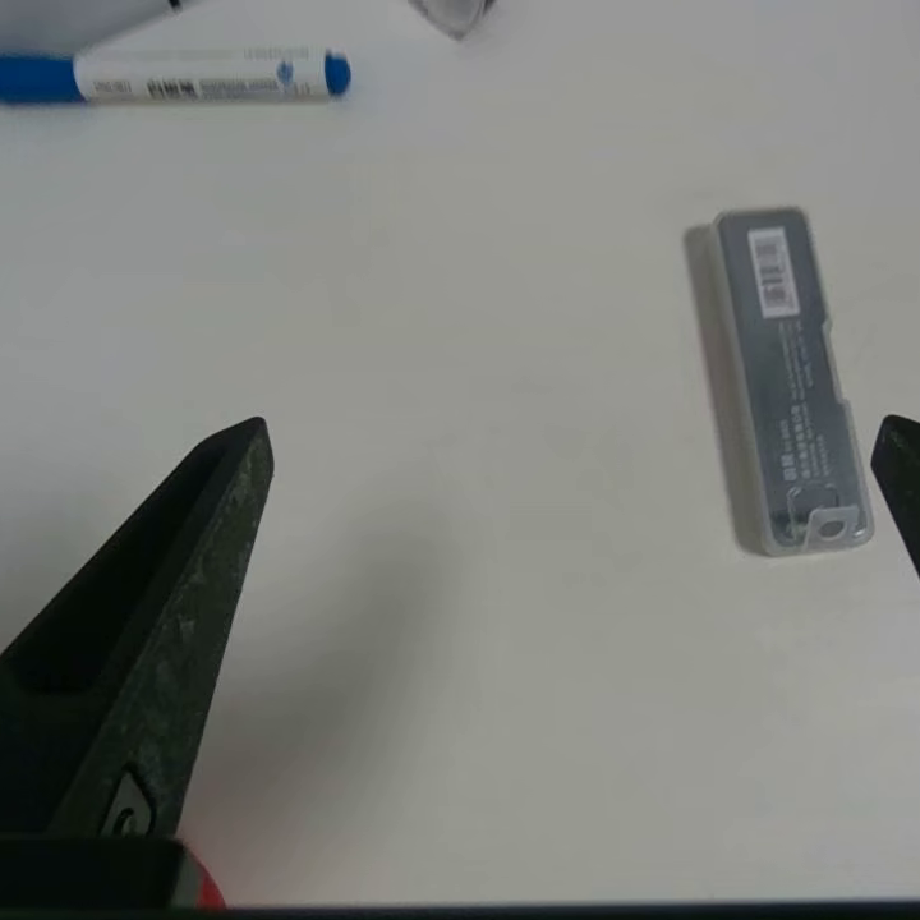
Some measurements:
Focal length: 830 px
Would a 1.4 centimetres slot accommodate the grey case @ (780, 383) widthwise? no
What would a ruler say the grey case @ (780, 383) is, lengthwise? 12.4 centimetres
